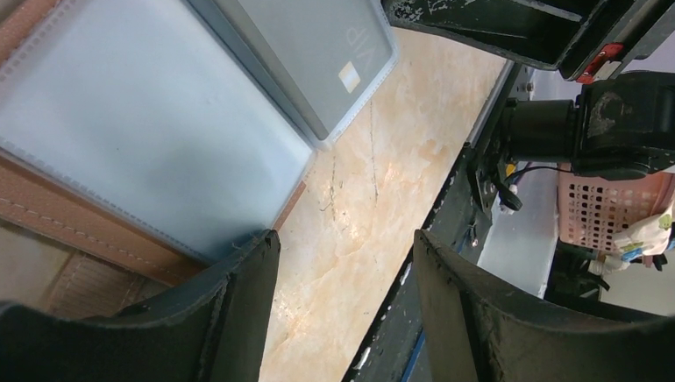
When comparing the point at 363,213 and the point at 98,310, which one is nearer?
the point at 98,310

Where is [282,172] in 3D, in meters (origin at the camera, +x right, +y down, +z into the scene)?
(-0.022, -0.007, 0.150)

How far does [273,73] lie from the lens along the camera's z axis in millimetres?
131

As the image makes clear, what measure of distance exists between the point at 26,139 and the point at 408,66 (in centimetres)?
19.9

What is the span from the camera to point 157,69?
0.107 meters

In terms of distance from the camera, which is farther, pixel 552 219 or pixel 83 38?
pixel 552 219

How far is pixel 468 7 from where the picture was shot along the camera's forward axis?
0.156 meters

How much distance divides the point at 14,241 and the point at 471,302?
0.108 metres

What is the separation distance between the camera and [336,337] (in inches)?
8.10

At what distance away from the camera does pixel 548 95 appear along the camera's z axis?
0.554 meters

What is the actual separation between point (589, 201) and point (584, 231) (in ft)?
0.304

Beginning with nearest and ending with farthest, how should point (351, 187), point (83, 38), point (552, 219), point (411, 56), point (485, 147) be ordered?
point (83, 38), point (351, 187), point (411, 56), point (485, 147), point (552, 219)

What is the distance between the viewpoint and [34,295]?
0.313 ft

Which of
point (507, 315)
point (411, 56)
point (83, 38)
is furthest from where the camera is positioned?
point (411, 56)

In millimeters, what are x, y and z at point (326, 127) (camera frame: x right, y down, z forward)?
(-4, -26, 156)

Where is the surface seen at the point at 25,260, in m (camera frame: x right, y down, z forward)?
(-0.076, 0.017, 0.093)

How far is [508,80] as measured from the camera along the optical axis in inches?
15.75

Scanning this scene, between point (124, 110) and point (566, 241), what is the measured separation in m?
0.957

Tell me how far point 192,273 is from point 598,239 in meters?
0.897

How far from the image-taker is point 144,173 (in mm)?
109

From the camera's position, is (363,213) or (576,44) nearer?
(576,44)

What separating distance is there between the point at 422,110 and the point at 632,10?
0.446ft

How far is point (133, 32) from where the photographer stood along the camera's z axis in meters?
0.102
